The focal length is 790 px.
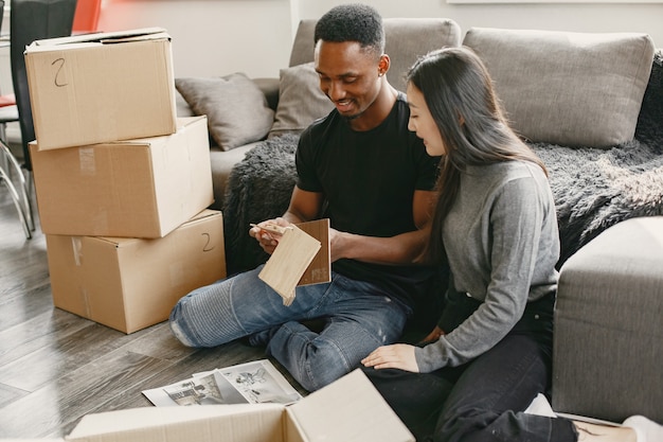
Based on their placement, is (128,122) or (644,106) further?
(644,106)

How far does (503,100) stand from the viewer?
8.58 feet

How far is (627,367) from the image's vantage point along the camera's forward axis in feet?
5.18

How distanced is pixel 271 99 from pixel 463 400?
1.89 meters

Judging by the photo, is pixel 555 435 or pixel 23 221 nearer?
pixel 555 435

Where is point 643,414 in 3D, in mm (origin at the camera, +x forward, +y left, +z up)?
(1604, -631, -392)

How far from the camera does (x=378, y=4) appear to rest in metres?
3.29

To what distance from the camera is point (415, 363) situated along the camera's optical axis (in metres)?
1.67

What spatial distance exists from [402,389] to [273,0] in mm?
2321

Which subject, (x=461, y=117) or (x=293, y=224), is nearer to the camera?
(x=461, y=117)

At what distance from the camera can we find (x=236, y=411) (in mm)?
1033

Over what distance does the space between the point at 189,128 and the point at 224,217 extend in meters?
0.37

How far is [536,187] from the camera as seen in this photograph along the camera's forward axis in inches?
62.7

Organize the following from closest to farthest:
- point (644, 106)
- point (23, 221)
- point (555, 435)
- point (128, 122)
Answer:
point (555, 435)
point (128, 122)
point (644, 106)
point (23, 221)

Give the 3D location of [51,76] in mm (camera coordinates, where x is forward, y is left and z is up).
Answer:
(2025, 715, 368)

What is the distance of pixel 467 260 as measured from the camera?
1695 mm

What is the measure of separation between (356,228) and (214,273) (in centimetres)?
65

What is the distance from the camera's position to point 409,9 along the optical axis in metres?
3.24

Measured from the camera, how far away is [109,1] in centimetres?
404

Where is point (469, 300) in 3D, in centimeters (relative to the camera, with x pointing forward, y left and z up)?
(173, -30, -17)

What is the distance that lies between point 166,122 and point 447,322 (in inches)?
37.6

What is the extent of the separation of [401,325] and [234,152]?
3.53 feet

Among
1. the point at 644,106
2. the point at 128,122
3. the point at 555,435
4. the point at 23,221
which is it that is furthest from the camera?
the point at 23,221
